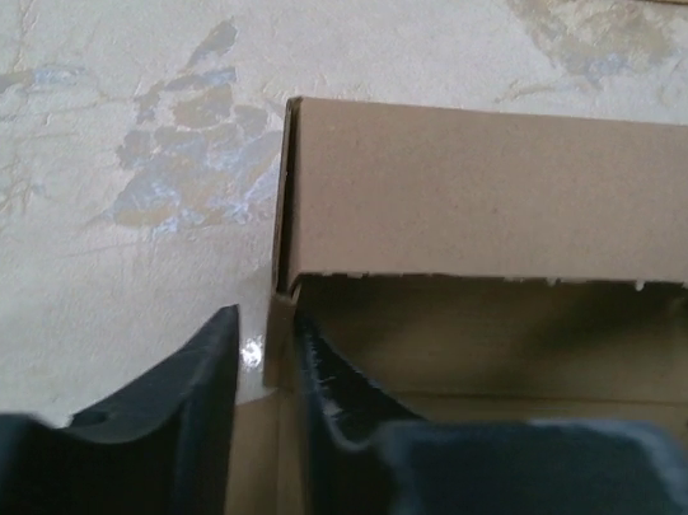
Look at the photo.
left or right from the gripper to the box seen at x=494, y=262	right
